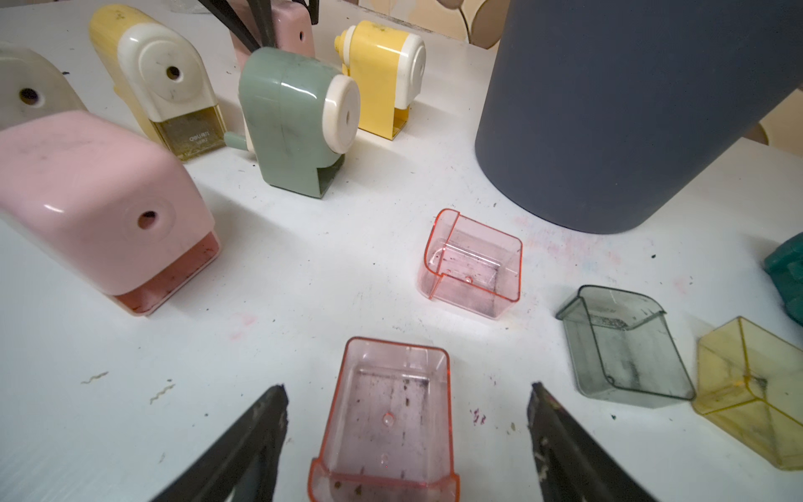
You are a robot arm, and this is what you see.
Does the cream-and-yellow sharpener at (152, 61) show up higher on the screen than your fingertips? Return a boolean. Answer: true
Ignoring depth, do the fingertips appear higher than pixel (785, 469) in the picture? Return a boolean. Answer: true
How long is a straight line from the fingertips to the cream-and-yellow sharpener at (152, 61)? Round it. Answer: 26 centimetres
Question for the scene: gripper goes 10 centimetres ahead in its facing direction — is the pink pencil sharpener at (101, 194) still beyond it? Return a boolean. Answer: false
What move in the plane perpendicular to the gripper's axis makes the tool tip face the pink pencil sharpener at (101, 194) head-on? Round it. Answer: 13 centimetres left; 5 centimetres up
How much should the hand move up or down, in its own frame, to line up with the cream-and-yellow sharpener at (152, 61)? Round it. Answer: 11 centimetres up
